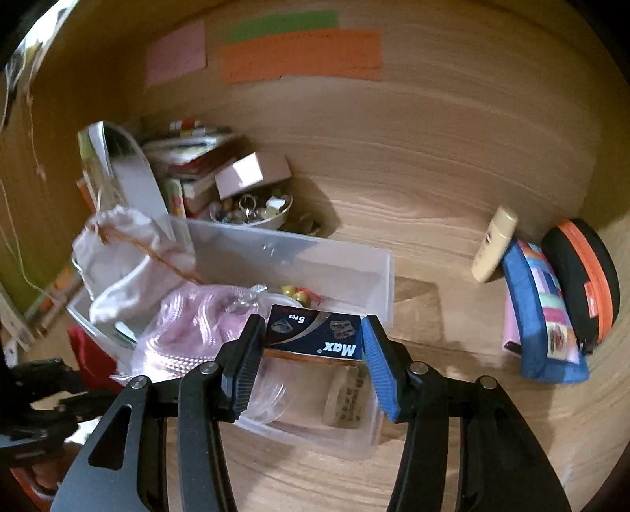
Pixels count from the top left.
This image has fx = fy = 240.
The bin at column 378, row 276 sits 0.22 meters from the camera.
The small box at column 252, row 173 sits 0.26 meters from the camera.
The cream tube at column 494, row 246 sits 0.23 meters from the camera.
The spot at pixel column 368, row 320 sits 0.11 meters from the camera.
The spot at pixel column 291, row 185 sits 0.33 meters from the camera.
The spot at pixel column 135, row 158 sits 0.22 meters from the camera.
